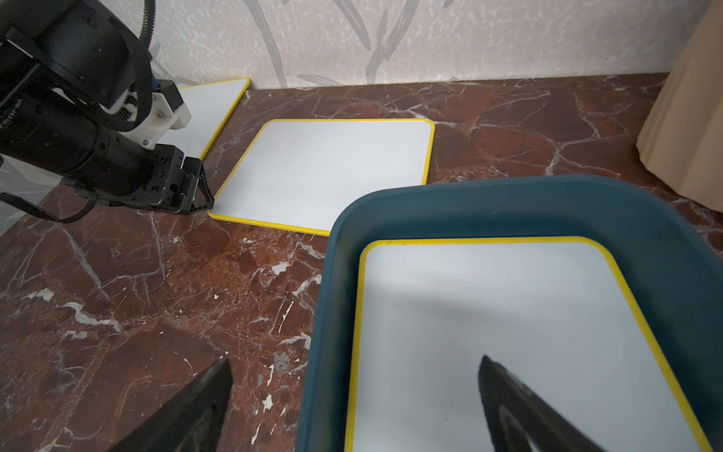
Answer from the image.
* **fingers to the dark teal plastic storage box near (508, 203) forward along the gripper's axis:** 15.1 centimeters
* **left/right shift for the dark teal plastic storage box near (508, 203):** Right by 13.8 centimeters
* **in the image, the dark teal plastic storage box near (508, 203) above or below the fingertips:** Above
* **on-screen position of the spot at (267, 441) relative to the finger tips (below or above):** Below
